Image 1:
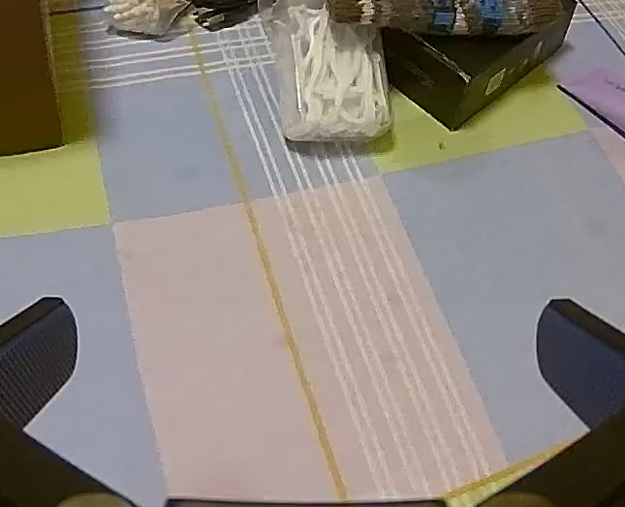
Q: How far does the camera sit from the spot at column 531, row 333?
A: Estimated at 356 millimetres.
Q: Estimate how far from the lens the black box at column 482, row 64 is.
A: Maybe 392 millimetres.
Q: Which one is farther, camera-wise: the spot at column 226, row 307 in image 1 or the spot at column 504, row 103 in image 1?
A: The spot at column 504, row 103 in image 1, I'd say.
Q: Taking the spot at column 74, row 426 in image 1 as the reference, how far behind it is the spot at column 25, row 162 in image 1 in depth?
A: 70 millimetres behind.
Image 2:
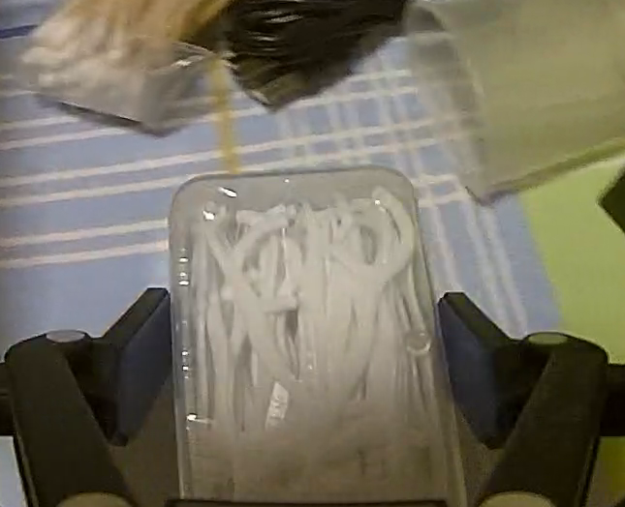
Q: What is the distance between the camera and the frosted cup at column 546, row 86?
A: Around 182 millimetres.
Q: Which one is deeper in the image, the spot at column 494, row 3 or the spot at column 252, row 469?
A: The spot at column 494, row 3.
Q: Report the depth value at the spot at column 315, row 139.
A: I'd say 196 millimetres.
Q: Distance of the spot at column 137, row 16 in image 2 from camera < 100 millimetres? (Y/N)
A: N
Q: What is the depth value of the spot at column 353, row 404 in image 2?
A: Depth: 134 millimetres.
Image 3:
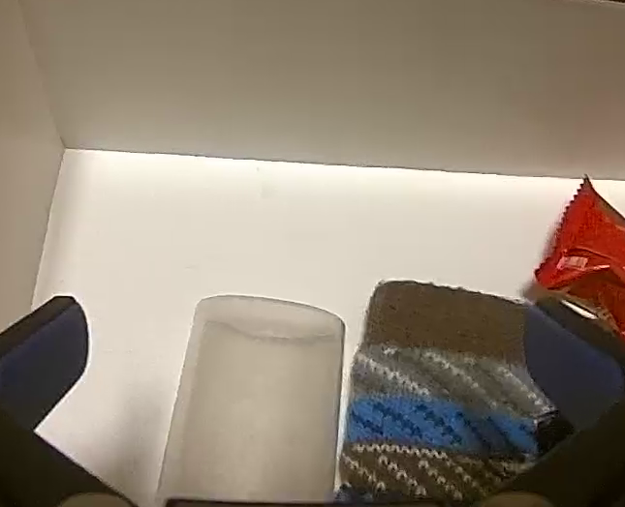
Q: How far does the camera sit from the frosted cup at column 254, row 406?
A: It's about 232 millimetres away.
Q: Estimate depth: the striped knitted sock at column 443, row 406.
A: About 226 millimetres from the camera.
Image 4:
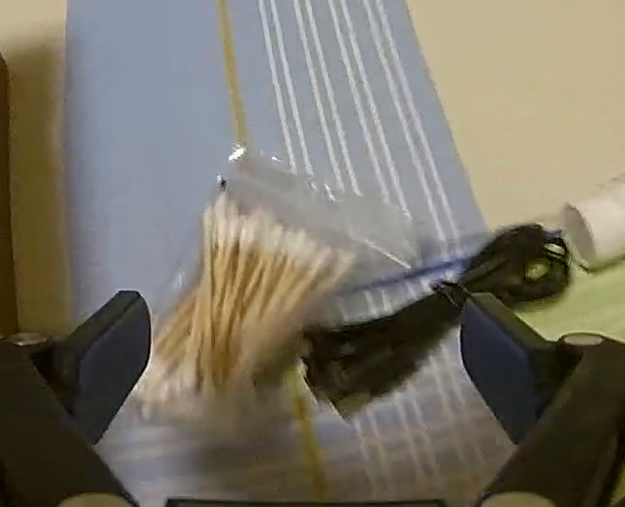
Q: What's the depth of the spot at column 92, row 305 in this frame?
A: 246 millimetres or so.
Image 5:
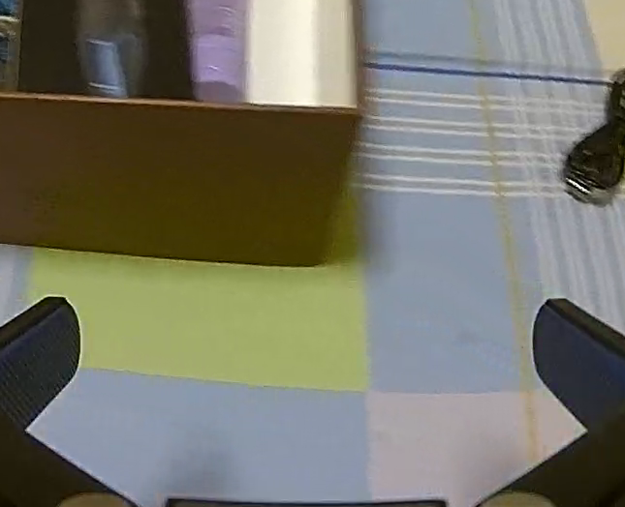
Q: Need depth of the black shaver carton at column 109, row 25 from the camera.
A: Maybe 302 millimetres.
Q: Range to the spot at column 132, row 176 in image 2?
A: Somewhere near 188 millimetres.
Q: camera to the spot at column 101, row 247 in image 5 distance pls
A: I'd say 307 millimetres.
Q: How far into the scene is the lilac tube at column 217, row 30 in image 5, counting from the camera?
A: 340 millimetres from the camera.
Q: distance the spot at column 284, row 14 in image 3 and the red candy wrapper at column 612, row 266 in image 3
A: 150 millimetres
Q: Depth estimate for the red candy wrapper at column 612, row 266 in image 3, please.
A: Roughly 252 millimetres.
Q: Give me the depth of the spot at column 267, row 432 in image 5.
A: Close to 290 millimetres.
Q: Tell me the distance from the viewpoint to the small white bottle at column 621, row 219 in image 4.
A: Approximately 226 millimetres.
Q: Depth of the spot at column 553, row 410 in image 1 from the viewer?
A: 334 millimetres.
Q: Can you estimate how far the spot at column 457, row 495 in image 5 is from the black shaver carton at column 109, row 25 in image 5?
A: 253 millimetres
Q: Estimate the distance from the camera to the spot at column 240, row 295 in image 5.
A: The spot at column 240, row 295 in image 5 sits about 314 millimetres away.
